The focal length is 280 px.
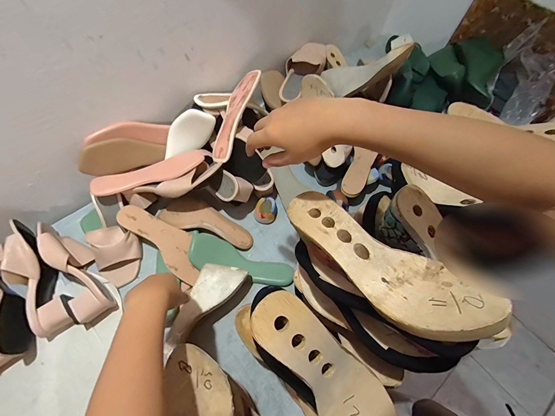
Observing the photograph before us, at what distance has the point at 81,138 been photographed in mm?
557

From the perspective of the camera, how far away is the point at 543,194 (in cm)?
22.6

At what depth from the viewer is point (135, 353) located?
0.871 feet

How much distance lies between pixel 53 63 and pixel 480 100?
94.6 centimetres

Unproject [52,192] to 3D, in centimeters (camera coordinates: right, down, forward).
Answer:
(-48.7, -3.3, 60.3)

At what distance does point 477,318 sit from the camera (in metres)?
0.25

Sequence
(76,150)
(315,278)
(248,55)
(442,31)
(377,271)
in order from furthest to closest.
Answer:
(442,31) → (248,55) → (76,150) → (315,278) → (377,271)

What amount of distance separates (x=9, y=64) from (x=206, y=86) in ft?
1.17

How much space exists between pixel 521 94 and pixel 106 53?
0.93 meters

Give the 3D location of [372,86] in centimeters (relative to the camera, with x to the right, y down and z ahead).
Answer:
(26.7, -34.1, 78.0)

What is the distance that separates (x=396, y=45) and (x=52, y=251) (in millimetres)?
868

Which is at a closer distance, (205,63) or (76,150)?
(76,150)

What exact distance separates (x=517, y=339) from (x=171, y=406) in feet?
4.93

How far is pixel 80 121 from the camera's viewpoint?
54.0cm

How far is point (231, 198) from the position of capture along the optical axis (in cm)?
59.7

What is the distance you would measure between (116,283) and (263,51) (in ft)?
2.15

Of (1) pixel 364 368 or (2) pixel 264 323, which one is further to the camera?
(1) pixel 364 368

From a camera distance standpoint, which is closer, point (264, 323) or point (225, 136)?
point (264, 323)

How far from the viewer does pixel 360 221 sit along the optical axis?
0.47 meters

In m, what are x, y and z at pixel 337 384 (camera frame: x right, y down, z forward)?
(0.069, 0.203, 0.319)

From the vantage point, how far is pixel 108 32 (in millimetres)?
457

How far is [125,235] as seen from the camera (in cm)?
59.0

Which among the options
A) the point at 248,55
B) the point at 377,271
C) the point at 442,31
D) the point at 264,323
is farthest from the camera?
the point at 442,31
